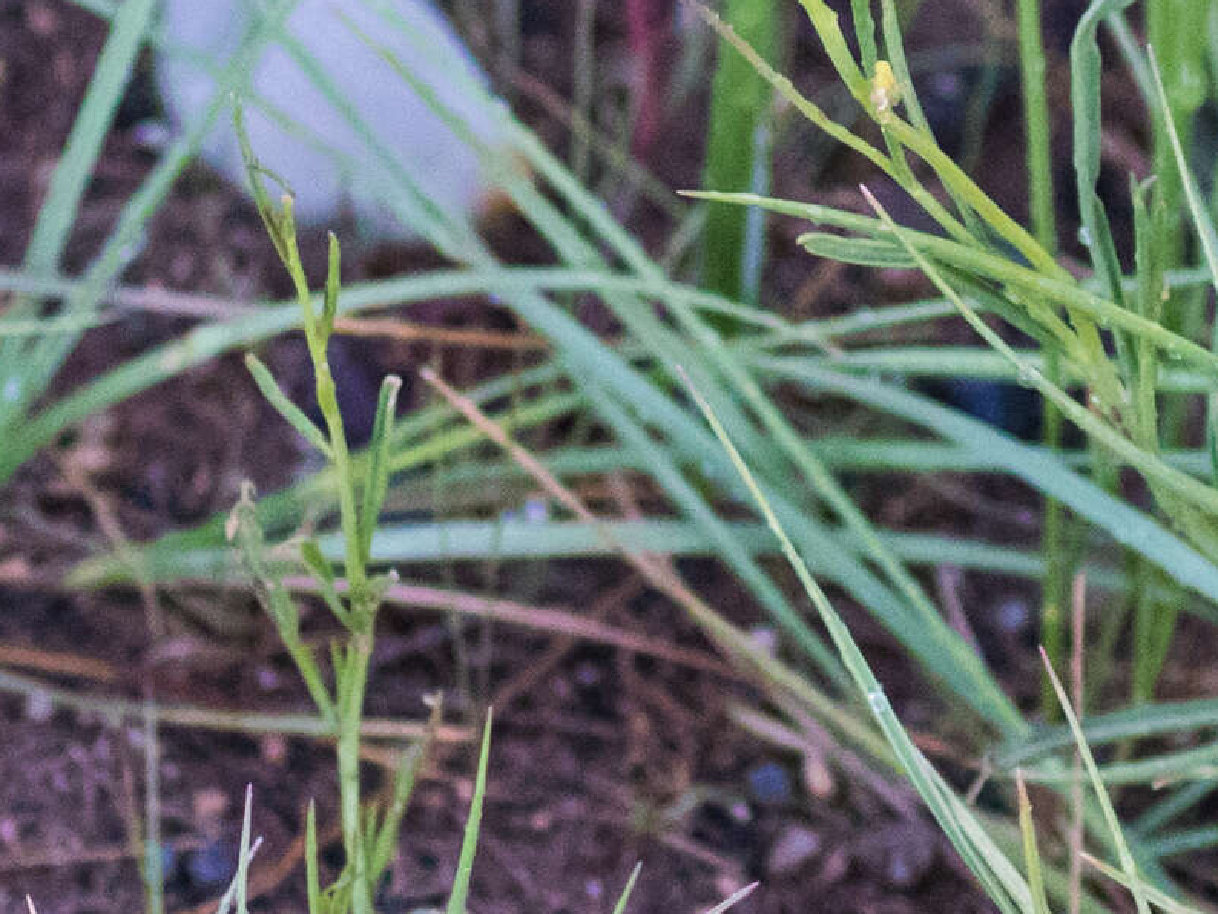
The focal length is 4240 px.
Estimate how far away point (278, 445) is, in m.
0.534
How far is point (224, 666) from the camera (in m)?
0.509
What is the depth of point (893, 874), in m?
0.501
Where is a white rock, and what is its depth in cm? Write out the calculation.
Location: (336, 92)
Opposite edges: (163, 2), (503, 180)
Size in pixels = sqrt((503 - 163)^2 + (180 - 2)^2) = 384 px
True size ≈ 5.0 cm
Distance from the camera = focal length * true size / size in pixels = 4240 * 5.0 / 384 = 55.2 cm
